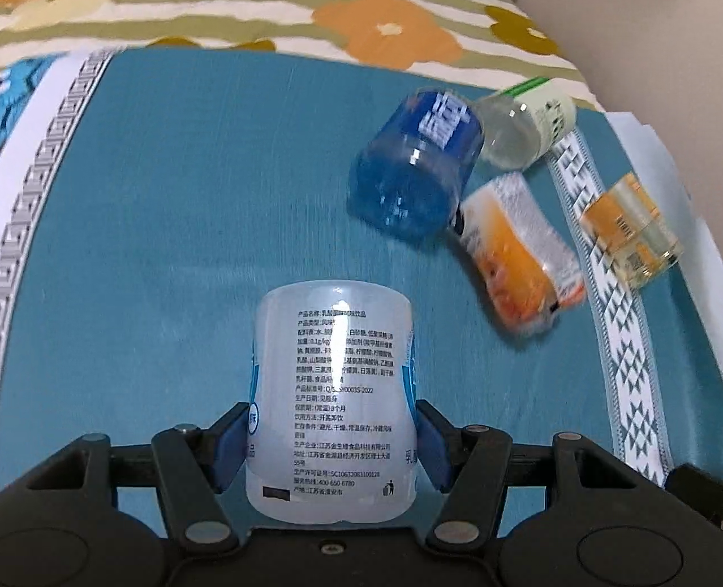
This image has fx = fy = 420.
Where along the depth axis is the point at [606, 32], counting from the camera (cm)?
79.3 cm
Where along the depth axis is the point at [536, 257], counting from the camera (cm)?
21.4 cm
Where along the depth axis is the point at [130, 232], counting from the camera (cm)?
21.9 cm
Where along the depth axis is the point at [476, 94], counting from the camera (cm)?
36.8 cm
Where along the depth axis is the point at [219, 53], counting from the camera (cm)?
30.3 cm
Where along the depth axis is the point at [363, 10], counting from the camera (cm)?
68.3 cm
